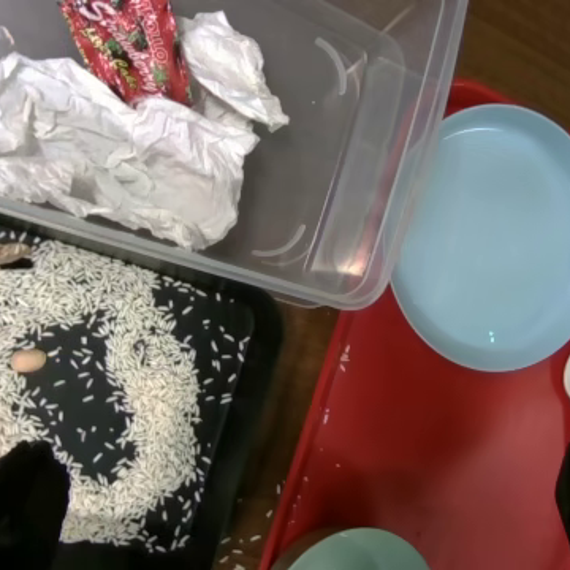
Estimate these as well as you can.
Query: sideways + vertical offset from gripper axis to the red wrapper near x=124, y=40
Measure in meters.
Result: Shift 0.100 meters left and 0.070 meters up.
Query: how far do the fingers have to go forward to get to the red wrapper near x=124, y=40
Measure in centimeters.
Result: About 22.9 centimeters.
